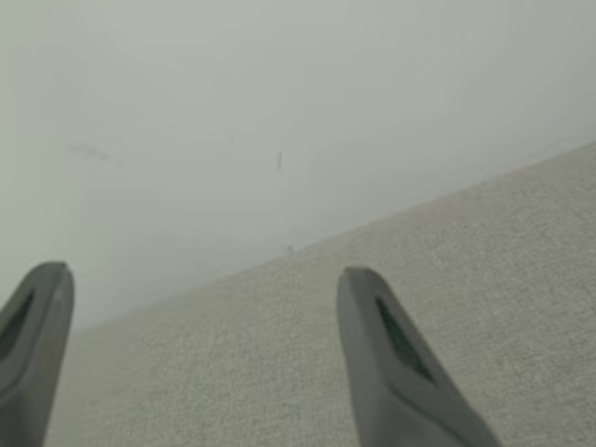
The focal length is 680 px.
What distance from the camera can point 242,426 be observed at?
30.0 cm

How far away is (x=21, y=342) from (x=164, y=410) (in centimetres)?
26.0

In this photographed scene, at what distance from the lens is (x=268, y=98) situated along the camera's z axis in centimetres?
57.9

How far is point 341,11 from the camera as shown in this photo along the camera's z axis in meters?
0.544

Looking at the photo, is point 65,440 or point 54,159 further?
point 54,159

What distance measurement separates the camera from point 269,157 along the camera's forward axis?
0.605m

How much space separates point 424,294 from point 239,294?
0.127 m

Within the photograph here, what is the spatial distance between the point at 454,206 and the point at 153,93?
291 mm

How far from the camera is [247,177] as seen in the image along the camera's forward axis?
61.5cm

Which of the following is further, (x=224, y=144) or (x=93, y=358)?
(x=224, y=144)

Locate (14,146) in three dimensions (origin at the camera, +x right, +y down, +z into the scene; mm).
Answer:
(-262, -69, 597)

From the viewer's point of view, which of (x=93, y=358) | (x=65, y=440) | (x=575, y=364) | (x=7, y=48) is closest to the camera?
(x=575, y=364)

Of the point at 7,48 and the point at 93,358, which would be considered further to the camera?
the point at 7,48

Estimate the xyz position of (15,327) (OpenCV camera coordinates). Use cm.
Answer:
(-3.9, 1.4, 8.9)

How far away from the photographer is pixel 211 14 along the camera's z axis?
54.3cm

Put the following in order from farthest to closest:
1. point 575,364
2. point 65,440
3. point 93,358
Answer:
1. point 93,358
2. point 65,440
3. point 575,364

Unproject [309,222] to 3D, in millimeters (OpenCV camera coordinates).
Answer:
(9, 0, 638)

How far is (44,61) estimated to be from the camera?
1.839ft

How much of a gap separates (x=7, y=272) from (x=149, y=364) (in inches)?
14.02

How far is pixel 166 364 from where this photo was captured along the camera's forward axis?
0.371 meters

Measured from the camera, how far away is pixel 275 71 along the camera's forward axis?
56.7 centimetres

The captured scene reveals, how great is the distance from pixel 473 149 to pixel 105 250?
0.354 metres

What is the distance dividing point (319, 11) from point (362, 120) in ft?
0.332
